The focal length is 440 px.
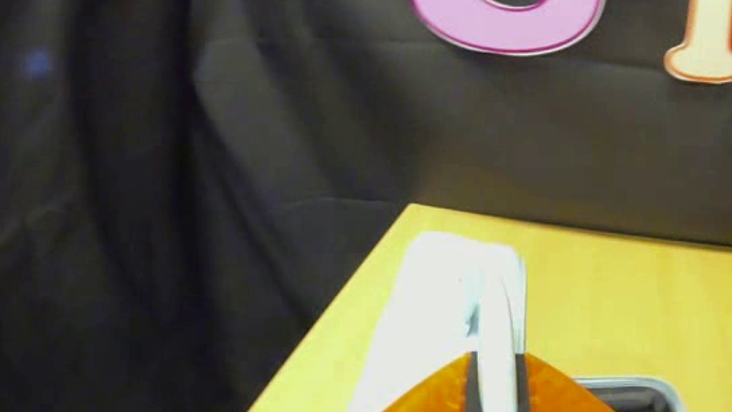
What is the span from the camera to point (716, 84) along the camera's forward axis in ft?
1.43

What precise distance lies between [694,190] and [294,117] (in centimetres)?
75.5

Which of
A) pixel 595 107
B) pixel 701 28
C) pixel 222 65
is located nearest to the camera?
pixel 701 28

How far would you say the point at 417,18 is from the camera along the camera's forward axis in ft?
1.97

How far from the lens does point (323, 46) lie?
28.13 inches

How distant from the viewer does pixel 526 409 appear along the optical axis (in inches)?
4.10

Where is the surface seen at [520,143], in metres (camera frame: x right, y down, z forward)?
(0.248, -0.117, 0.660)

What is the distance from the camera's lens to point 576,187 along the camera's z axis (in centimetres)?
66.4

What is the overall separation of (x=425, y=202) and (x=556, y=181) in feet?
0.86

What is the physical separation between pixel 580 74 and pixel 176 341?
0.86m

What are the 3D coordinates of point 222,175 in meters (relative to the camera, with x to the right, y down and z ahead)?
(-0.296, -0.064, 0.845)

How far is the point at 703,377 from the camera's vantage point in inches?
14.95

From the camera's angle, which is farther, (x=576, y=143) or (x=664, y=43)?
(x=576, y=143)

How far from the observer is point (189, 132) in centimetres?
75.9

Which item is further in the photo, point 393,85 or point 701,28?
point 393,85

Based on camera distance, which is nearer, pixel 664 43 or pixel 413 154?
pixel 664 43

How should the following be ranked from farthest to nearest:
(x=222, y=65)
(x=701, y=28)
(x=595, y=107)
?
1. (x=222, y=65)
2. (x=595, y=107)
3. (x=701, y=28)

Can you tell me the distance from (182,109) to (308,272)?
488mm

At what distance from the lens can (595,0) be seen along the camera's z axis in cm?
45.7

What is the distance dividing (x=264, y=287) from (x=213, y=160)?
1.069ft

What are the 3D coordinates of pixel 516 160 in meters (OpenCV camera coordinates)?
(0.250, -0.086, 0.686)

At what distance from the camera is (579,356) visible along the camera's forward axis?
18.50 inches

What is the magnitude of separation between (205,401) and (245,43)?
0.79 meters
